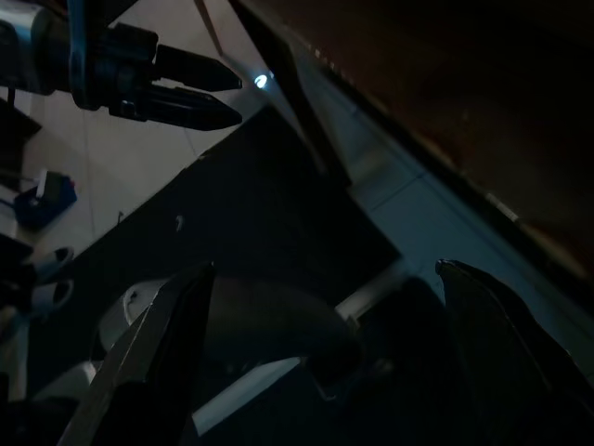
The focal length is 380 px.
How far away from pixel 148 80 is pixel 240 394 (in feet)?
2.763

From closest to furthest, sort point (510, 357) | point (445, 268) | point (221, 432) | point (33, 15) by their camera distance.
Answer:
point (510, 357) → point (445, 268) → point (33, 15) → point (221, 432)

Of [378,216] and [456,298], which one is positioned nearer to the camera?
[456,298]

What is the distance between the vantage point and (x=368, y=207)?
1.034 metres

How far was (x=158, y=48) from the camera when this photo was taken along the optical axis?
30.9 cm

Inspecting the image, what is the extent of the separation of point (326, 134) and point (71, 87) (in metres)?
0.677

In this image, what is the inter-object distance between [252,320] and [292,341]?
0.092 meters

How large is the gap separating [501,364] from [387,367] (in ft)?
2.687

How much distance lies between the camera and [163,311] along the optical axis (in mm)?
80

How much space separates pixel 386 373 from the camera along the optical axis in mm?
820

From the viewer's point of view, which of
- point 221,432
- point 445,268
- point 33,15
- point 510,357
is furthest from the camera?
point 221,432

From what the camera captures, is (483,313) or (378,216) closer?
(483,313)

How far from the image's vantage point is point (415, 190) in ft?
3.288

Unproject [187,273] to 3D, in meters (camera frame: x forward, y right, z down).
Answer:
(0.096, -0.028, 0.014)

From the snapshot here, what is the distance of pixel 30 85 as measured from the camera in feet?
0.892

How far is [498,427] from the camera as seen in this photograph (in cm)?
7.8

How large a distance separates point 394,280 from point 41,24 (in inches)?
32.31

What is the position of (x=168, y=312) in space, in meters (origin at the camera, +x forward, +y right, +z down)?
(0.079, -0.027, 0.020)

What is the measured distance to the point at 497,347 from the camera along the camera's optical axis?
3.15 inches

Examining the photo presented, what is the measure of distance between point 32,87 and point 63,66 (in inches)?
1.13

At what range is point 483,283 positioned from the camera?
9.0cm

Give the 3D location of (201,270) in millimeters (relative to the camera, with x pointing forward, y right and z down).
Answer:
(100, -25, 14)

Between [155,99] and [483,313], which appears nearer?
[483,313]
